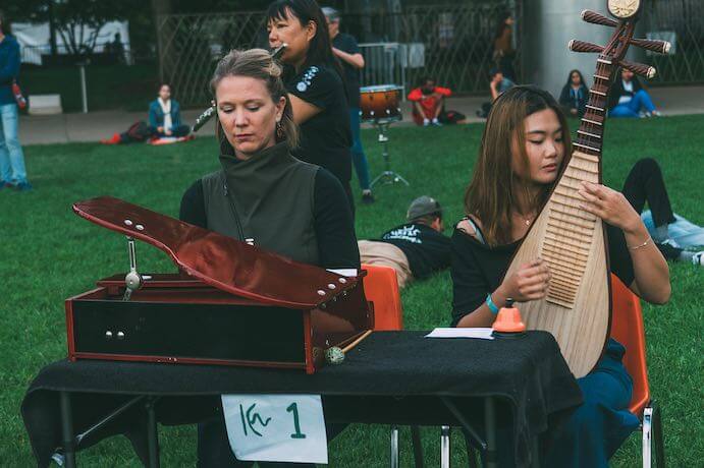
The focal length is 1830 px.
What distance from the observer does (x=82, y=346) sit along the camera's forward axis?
4.55 m

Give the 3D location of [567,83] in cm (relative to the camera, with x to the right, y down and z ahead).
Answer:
(329, -229, 2787)

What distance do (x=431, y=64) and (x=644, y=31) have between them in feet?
22.1

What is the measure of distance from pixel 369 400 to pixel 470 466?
1444mm

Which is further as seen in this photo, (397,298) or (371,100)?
(371,100)

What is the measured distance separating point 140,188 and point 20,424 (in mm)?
12201

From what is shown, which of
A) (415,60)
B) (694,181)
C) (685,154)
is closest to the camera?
(694,181)

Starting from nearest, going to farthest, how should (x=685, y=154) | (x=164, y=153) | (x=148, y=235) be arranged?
(x=148, y=235), (x=685, y=154), (x=164, y=153)

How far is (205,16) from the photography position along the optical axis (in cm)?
3748

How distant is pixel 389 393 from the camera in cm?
417

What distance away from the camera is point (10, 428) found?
25.2 feet

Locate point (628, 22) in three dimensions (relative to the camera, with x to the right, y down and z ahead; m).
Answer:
(0.73, -0.56, 4.81)

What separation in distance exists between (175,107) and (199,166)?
5.26 meters

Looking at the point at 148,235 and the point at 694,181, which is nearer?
the point at 148,235

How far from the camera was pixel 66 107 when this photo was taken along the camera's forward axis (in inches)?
1637

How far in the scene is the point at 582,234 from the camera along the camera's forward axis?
483cm

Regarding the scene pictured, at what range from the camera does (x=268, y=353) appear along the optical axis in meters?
4.30

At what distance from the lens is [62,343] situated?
9743 mm

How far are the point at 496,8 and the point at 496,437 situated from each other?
33.6m

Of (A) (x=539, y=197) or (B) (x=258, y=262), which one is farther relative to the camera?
(A) (x=539, y=197)

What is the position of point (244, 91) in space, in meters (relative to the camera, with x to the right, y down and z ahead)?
(-0.32, -0.42, 5.41)

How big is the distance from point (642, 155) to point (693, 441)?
44.4ft

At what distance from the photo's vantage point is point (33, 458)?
7205 millimetres
